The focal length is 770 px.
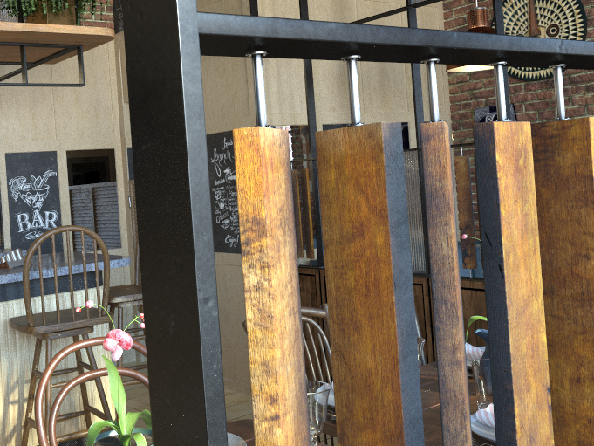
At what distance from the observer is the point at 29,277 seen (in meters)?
3.31

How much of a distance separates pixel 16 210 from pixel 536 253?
5.13 meters

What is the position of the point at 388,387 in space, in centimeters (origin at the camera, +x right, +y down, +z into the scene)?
(5, 9, 45)

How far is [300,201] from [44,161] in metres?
1.96

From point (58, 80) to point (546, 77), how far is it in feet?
10.9

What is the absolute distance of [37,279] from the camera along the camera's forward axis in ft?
12.2

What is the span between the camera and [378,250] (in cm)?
44

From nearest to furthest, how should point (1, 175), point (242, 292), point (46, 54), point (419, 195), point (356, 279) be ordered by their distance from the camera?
point (356, 279), point (419, 195), point (46, 54), point (242, 292), point (1, 175)

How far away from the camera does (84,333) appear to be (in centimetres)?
349

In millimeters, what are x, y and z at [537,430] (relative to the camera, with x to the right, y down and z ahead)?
(163, 141, 565)

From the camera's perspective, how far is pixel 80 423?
387 centimetres

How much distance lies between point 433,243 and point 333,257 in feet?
0.20

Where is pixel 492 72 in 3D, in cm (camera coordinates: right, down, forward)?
(131, -103, 542)

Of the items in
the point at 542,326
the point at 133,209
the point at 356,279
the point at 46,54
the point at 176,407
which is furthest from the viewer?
the point at 133,209

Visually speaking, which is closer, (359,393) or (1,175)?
(359,393)

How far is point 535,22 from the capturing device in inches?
200

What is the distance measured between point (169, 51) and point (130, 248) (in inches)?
220

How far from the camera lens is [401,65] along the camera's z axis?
5370 millimetres

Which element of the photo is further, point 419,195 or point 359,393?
point 419,195

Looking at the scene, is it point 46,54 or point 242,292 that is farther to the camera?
point 242,292

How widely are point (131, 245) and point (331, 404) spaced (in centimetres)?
400

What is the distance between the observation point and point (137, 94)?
1.23 feet

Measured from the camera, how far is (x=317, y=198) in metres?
4.24
